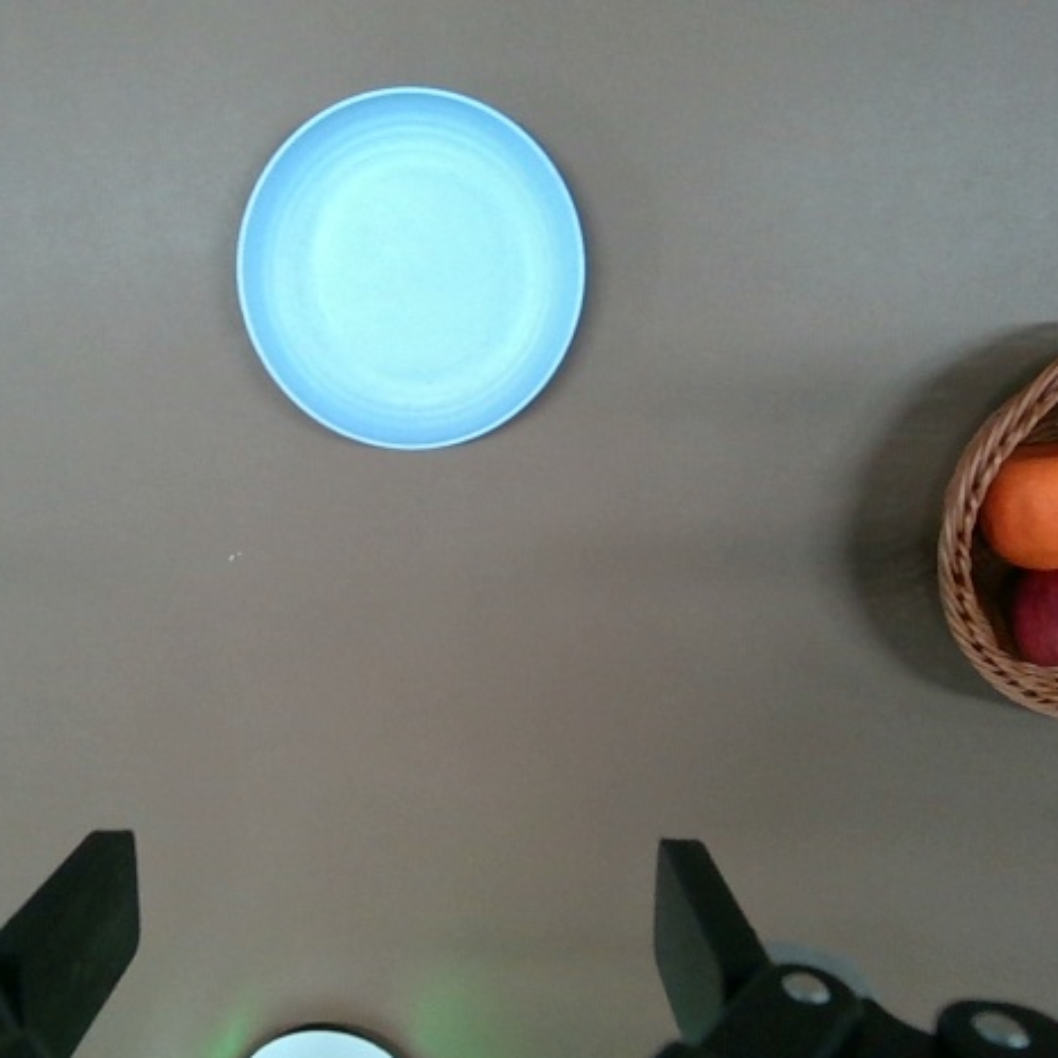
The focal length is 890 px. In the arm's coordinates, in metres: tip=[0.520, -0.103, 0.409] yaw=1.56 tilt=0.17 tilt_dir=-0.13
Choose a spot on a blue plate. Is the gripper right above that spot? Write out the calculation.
Blue plate: pixel (412, 267)
Where the gripper would land: (449, 489)
Offset right in the image ≈ -0.018 m
Offset up in the image ≈ 0.136 m
Image right, in the arm's axes = (cos(yaw), sin(yaw)) = (cos(1.56), sin(1.56)) = (0.011, 1.000)
Image up, in the arm's axes = (-sin(yaw), cos(yaw)) = (-1.000, 0.011)
Move = offset right × image right + offset up × image up = -0.018 × (0.011, 1.000) + 0.136 × (-1.000, 0.011) = (-0.136, -0.017) m
Target = tip + move = (0.520, -0.103) + (-0.136, -0.017) = (0.384, -0.120) m
Length of the move = √((-0.136)² + (-0.017)²) = 0.137 m
Lined up (within 0.02 m)? 0.137 ≥ 0.02, so no
